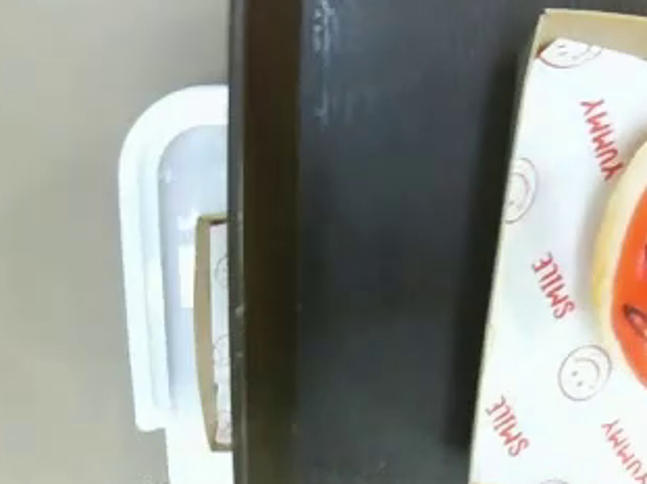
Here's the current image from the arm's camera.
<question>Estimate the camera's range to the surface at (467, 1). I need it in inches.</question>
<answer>~7.7 inches</answer>
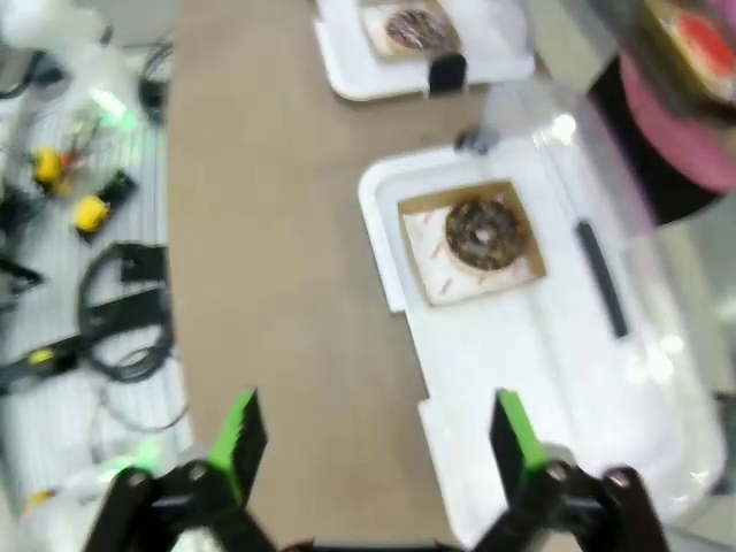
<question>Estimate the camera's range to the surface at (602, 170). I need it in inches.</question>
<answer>~11.8 inches</answer>
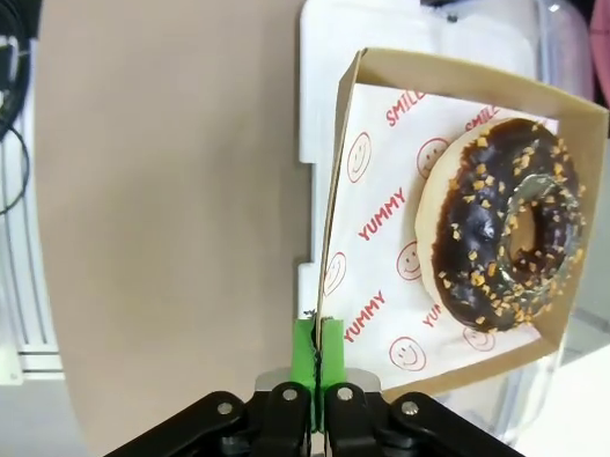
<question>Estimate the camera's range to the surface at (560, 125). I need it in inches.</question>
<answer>~7.4 inches</answer>
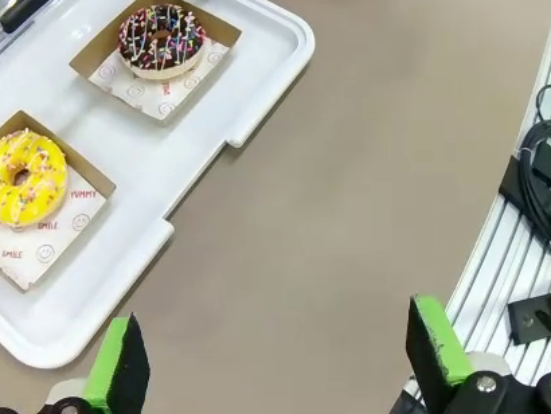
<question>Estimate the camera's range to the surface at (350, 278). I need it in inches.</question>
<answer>~17.8 inches</answer>
